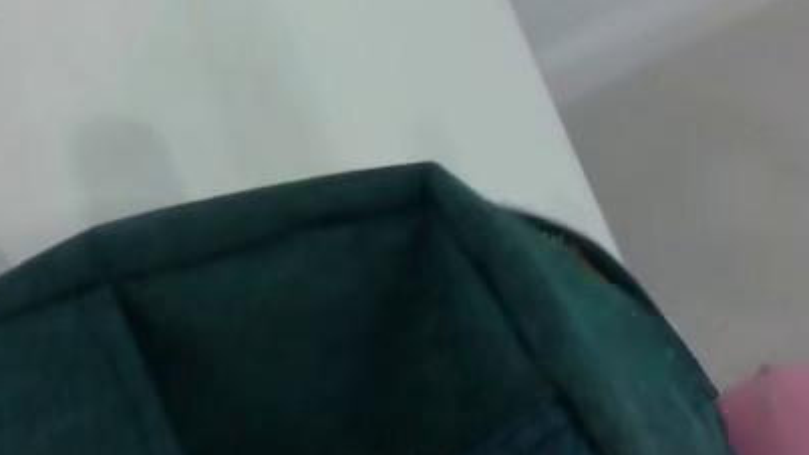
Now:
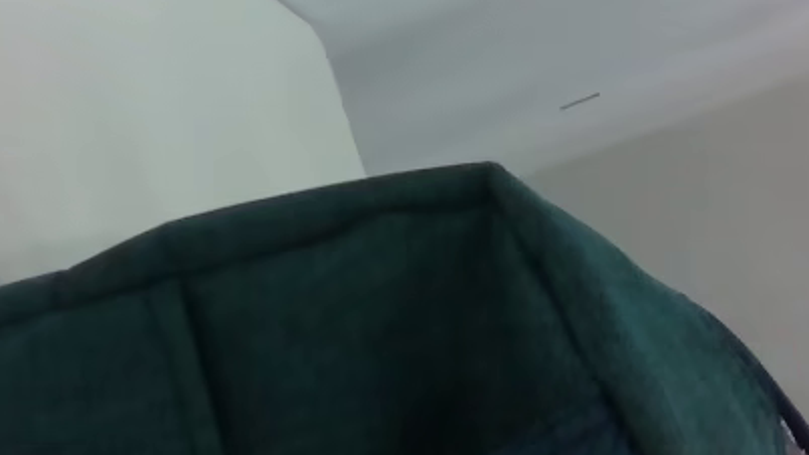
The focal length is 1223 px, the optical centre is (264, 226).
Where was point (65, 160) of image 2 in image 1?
[217, 121]
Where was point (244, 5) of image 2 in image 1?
out of view
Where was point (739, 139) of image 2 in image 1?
out of view
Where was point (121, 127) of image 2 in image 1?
[269, 79]
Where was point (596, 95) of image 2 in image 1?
out of view
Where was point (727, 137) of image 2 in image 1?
out of view
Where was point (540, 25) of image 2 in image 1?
out of view
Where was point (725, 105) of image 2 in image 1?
out of view
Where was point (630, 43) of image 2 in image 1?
out of view
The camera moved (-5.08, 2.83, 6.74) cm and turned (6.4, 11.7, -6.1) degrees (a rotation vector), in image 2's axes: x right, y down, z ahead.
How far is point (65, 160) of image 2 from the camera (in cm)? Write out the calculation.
Same point in image 1: (217, 121)
Lens distortion: small
Without the rotation = (217, 121) rotated by (-6.4, -11.7, 6.1) degrees = (-33, 239)
Shift in x = -33 − 65 = -98 px
Pixels from centre = -33 − 264 = -297 px
Depth = (focal length × move right − pixels from centre × move ahead) / shift = (1223 × (-5.08) − (-297) × 6.74) / (-98) = (-6212.84 − (-2001.78)) / (-98) = -4211.06 / (-98) = 43.0 cm
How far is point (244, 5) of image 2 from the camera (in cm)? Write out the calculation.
Same point in image 1: out of view, so can't triangulate
Depth by eye ≈ 68.0 cm
